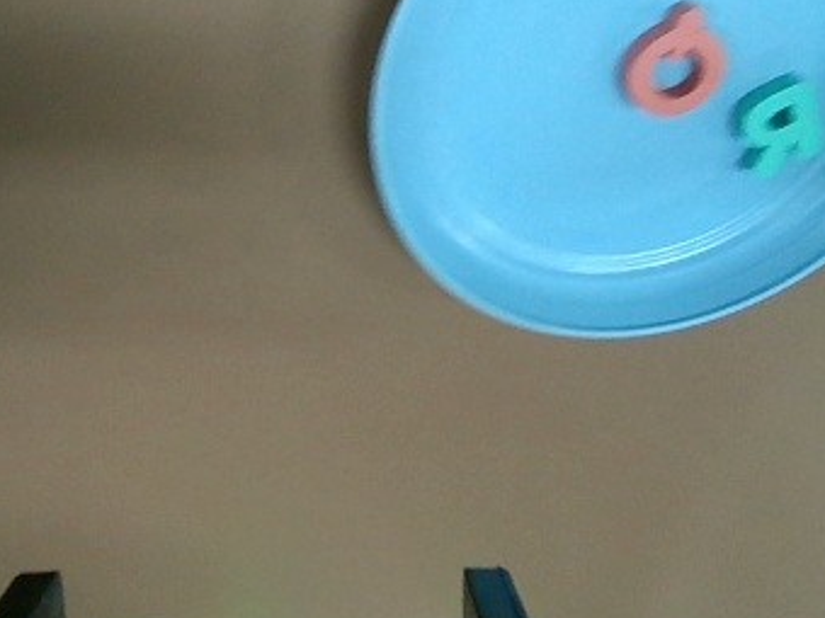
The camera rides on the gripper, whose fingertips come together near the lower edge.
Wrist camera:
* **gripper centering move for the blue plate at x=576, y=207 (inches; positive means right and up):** (4.2, 2.3)
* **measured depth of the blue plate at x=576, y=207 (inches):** 13.7
